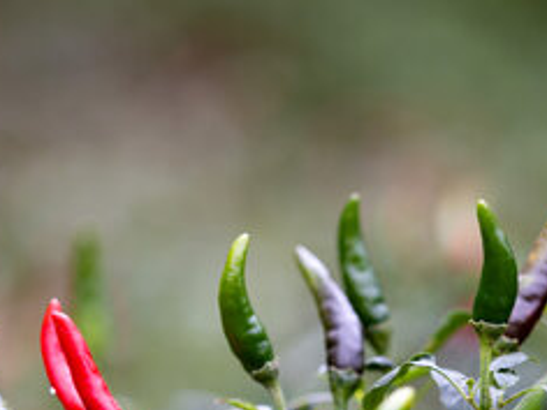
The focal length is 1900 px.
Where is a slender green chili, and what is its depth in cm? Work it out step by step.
Pixel: (362, 276)
Edges: (348, 198), (383, 353)
Size in the image = sqrt((383 - 348)**2 + (353 - 198)**2) = 159 px
Real size ~ 3.3 cm
Depth = focal length * real size / size in the image = 1900 * 3.3 / 159 = 39.4 cm
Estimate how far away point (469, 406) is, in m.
0.356
